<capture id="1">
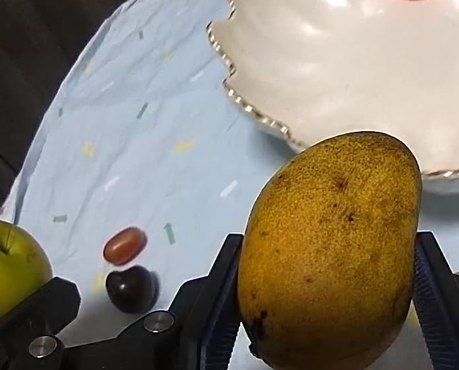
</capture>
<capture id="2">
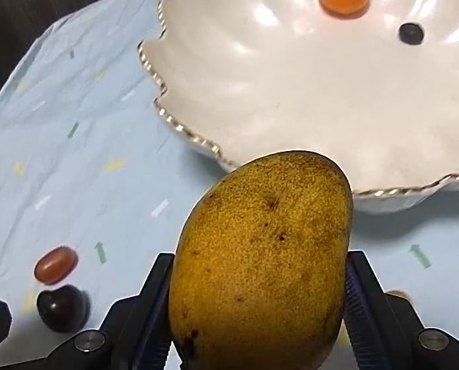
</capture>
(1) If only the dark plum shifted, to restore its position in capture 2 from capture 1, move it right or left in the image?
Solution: left
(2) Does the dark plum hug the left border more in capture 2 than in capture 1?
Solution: yes
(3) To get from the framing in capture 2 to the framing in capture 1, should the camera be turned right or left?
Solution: left
